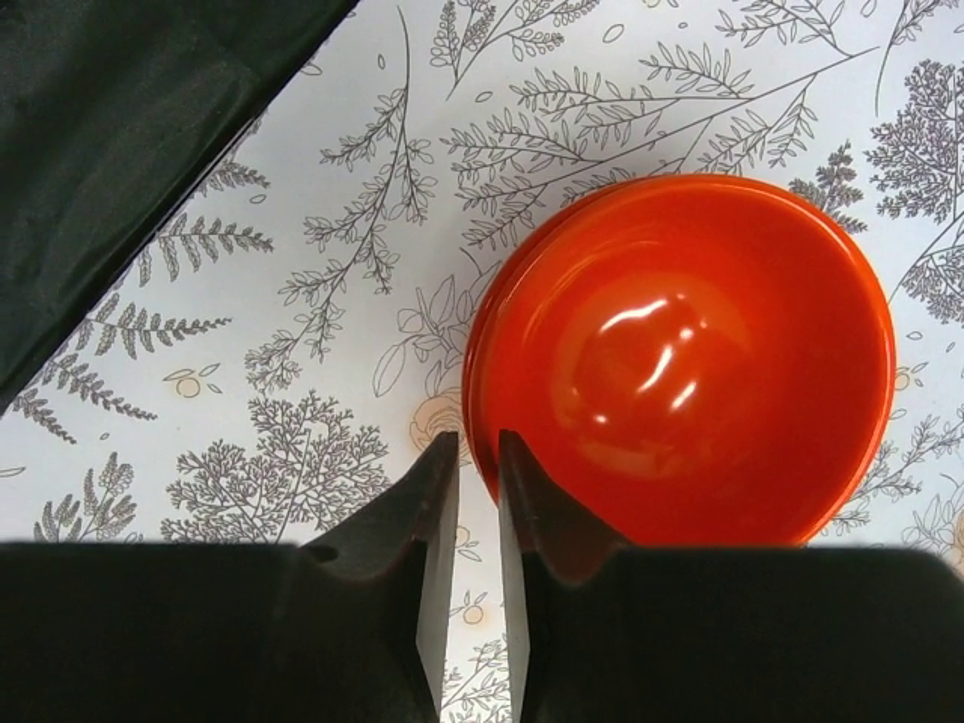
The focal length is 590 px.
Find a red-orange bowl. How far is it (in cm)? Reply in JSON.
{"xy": [681, 342], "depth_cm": 18.0}
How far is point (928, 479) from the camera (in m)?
0.255
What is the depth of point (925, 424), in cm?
24.7
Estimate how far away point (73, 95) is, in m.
0.175
